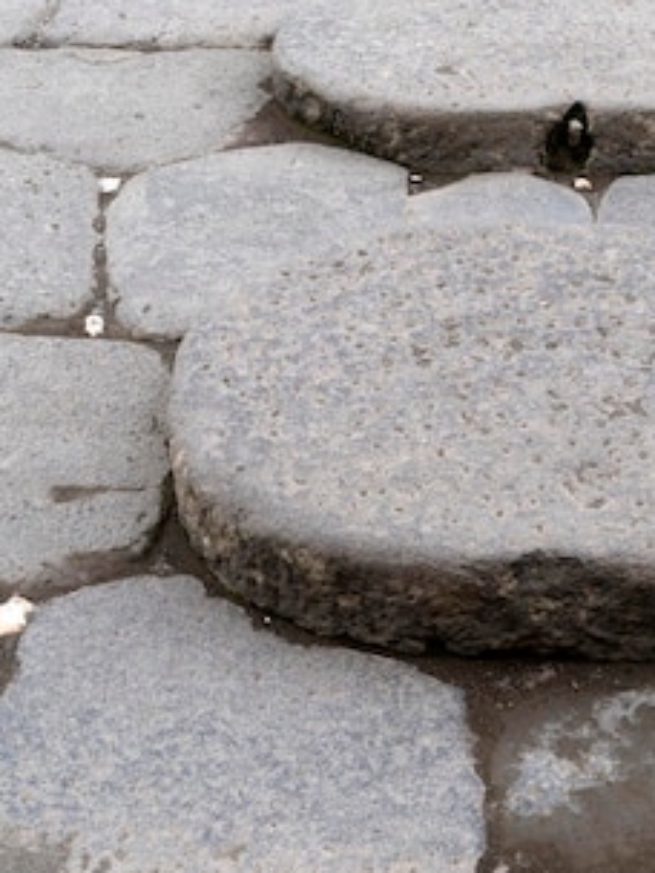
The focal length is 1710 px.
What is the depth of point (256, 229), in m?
1.889
